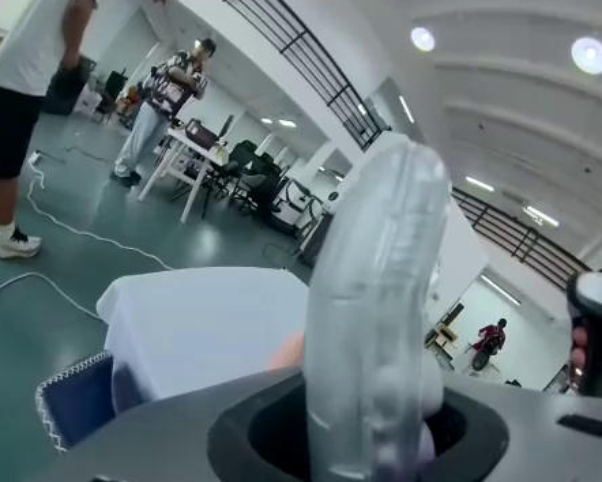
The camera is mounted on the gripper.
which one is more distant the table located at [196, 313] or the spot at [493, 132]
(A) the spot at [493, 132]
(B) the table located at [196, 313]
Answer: A
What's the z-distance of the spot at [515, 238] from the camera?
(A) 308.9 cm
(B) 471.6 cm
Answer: A
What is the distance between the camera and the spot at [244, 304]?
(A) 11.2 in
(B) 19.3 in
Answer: B
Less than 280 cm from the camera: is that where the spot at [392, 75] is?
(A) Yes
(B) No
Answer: B
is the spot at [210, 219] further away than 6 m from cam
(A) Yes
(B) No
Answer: B
